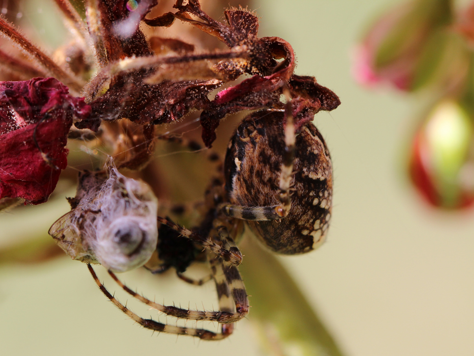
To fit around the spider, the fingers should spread 0.8 cm.
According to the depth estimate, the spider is 5.8 cm from the camera.
